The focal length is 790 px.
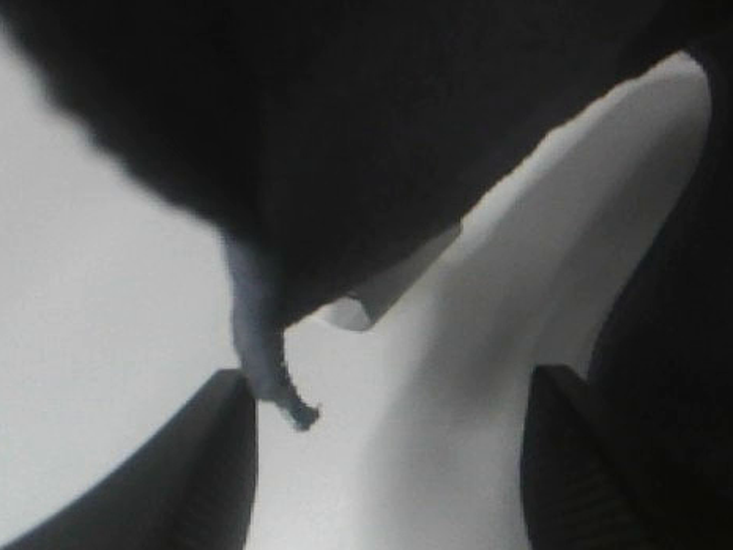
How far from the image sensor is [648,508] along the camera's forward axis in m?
0.081

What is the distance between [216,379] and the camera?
0.112 metres

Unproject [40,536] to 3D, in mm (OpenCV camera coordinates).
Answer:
(-30, 24, 76)

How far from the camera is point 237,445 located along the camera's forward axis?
0.107m

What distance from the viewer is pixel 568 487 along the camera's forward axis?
0.100m

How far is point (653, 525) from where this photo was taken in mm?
77

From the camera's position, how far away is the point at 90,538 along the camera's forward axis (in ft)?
0.248

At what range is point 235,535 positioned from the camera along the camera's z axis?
110 millimetres

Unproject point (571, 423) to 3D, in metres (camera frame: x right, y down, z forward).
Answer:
(0.026, 0.018, 0.100)

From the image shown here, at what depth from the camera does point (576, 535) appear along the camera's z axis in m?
0.098

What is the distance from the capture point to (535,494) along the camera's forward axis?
115 millimetres

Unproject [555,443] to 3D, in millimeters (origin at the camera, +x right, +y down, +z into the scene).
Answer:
(25, 22, 104)
